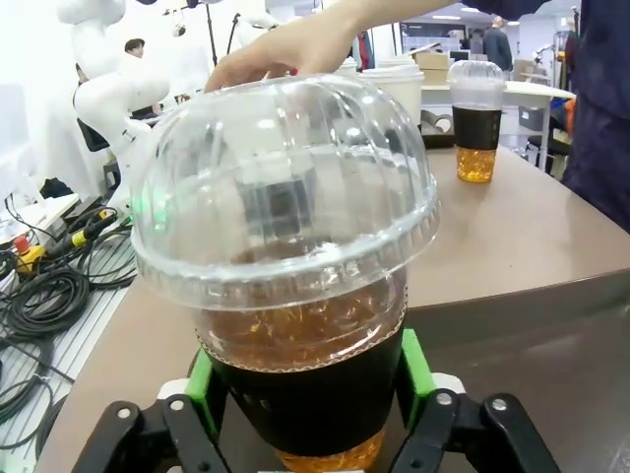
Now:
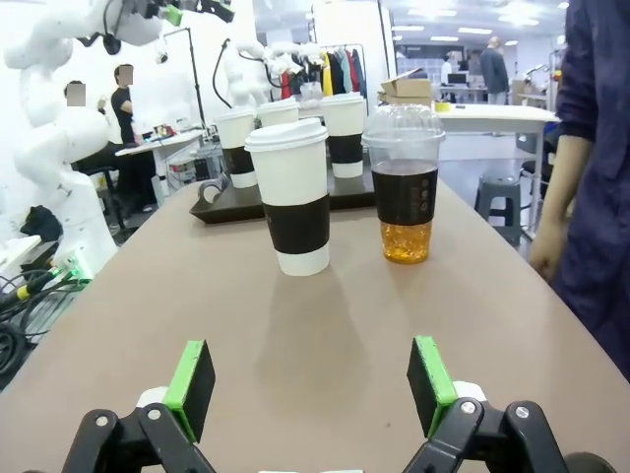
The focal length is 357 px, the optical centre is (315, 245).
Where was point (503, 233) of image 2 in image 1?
hidden
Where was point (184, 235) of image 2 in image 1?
hidden
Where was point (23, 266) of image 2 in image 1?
[67, 220]
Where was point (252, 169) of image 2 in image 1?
hidden
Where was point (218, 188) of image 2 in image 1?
hidden
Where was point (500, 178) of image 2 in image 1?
hidden
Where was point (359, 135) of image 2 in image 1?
hidden
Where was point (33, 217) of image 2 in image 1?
[49, 189]
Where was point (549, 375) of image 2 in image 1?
[601, 245]
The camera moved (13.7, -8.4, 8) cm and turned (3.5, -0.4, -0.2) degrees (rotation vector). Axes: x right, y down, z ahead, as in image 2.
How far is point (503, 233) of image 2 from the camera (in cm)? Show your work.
Same point in image 1: hidden, so can't triangulate
Estimated depth ≈ 212.2 cm
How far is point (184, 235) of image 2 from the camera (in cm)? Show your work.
Same point in image 1: hidden, so can't triangulate
Estimated depth ≈ 57.1 cm
